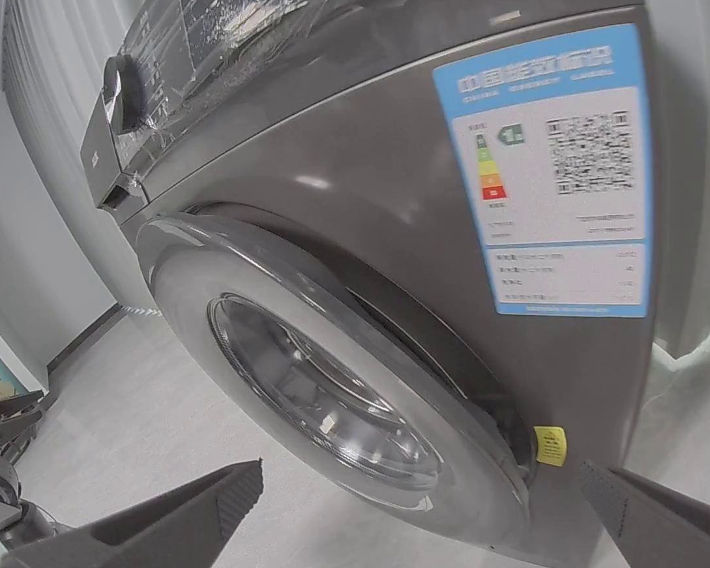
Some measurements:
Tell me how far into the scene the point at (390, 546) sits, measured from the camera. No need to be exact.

58 centimeters

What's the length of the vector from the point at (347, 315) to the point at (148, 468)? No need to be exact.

141 centimeters

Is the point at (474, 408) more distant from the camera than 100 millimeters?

yes

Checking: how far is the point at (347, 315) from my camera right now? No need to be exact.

16 centimeters

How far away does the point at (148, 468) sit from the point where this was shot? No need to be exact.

111 centimeters

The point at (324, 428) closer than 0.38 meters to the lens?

no

